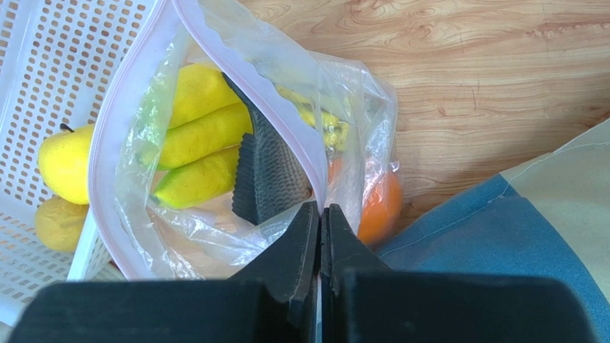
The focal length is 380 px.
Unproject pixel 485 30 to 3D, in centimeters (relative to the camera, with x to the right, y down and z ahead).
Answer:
(16.0, -12.5, 32.8)

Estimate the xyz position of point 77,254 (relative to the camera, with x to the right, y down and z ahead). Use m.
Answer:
(-0.183, 0.067, 0.311)

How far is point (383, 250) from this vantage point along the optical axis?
0.987 ft

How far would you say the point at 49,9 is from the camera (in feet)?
1.38

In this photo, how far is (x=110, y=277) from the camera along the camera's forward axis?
1.356 feet

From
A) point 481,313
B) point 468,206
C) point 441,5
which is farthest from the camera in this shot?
point 441,5

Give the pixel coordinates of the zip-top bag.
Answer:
(212, 232)

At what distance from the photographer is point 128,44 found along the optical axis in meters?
0.40

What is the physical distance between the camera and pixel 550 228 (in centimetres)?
21.6

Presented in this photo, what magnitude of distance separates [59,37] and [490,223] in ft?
1.53

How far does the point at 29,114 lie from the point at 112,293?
0.50 m

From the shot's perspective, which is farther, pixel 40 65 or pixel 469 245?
pixel 40 65

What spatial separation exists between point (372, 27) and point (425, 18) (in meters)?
0.05

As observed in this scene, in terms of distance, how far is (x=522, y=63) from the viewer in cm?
32.3

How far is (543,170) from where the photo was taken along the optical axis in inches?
10.17

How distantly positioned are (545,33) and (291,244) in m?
0.33

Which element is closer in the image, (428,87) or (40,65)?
(428,87)

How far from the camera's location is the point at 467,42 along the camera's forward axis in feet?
1.09
